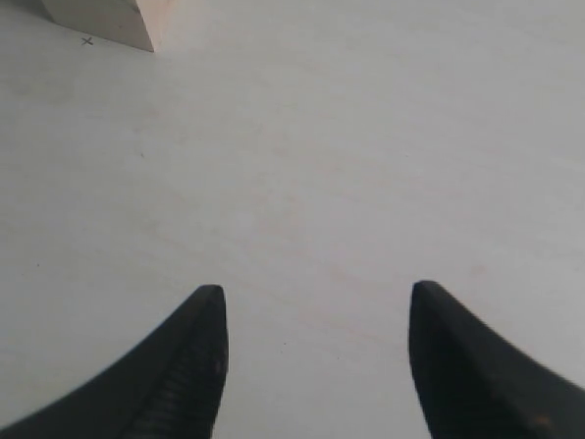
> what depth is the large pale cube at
Around 33.1 centimeters.
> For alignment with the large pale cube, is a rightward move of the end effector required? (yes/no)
No.
